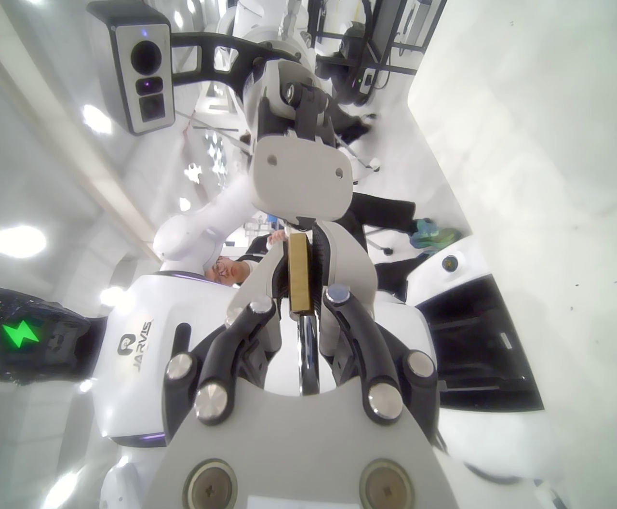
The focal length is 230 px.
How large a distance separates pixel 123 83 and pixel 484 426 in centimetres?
84.6

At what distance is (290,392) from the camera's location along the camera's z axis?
386 mm

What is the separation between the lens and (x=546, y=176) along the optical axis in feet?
0.671

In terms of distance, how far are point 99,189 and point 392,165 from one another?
438.9 centimetres

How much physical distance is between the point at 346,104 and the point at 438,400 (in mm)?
2488

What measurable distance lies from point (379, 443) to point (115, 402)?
43.8 centimetres

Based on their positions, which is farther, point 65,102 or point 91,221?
point 91,221

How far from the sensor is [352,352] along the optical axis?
71 mm

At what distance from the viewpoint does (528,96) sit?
21.7cm

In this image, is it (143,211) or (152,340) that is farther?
(143,211)

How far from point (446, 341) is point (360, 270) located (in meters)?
0.802

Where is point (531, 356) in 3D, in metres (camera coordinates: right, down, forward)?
(0.226, 0.111, 0.212)

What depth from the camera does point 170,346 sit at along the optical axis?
34.7 cm

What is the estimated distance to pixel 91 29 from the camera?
107 millimetres

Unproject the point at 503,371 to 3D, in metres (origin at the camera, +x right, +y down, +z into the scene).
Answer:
(0.525, 0.336, 0.572)

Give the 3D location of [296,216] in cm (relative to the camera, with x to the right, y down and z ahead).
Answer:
(-0.4, -1.5, 12.3)

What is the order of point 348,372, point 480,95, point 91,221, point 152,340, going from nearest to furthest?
point 348,372, point 480,95, point 152,340, point 91,221

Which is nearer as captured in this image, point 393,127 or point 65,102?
point 393,127

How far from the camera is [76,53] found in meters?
2.704

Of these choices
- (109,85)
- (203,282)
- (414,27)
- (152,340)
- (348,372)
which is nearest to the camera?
(348,372)

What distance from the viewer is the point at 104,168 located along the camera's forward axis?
3.330 meters

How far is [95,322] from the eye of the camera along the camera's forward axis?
0.454 metres

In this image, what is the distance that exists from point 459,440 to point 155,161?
5.135 m
